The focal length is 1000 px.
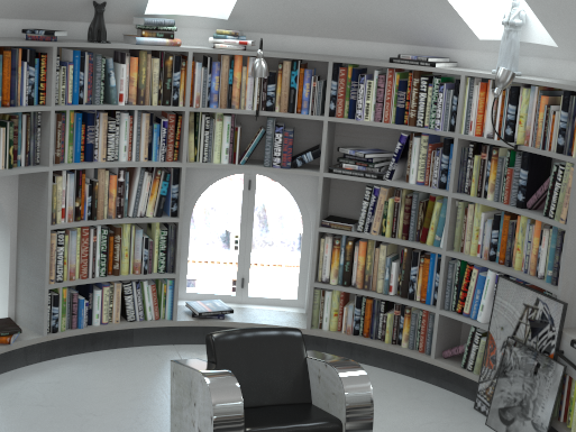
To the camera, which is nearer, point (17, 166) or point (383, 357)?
point (17, 166)

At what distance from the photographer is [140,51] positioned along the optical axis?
21.0ft

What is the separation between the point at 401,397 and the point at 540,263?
48.8 inches

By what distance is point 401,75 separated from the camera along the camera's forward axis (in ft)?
21.3

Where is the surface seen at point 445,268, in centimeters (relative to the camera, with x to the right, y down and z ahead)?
(101, 34, 645)

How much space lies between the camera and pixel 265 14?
21.8 feet

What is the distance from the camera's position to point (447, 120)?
631 centimetres

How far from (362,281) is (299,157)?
941 mm

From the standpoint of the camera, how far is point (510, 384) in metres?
5.89

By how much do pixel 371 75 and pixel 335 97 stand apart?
0.28 meters

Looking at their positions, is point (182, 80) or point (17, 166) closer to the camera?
point (17, 166)

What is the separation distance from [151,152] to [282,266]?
2687 centimetres

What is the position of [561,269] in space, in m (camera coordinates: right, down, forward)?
(1.54, 0.30, 5.65)

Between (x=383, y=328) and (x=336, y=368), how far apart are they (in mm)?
1951

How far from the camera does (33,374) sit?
20.4 feet

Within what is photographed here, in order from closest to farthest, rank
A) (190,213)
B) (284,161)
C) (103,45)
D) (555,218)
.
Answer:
(555,218) → (103,45) → (284,161) → (190,213)

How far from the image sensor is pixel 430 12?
20.5ft

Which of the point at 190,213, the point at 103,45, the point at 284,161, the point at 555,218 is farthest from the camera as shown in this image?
the point at 190,213

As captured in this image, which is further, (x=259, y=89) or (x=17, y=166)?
(x=259, y=89)

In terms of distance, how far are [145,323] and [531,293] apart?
102 inches

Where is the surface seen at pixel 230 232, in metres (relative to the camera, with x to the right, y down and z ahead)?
(-1.88, 0.55, 32.57)

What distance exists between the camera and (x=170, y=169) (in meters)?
6.75

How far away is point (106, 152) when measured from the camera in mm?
6483
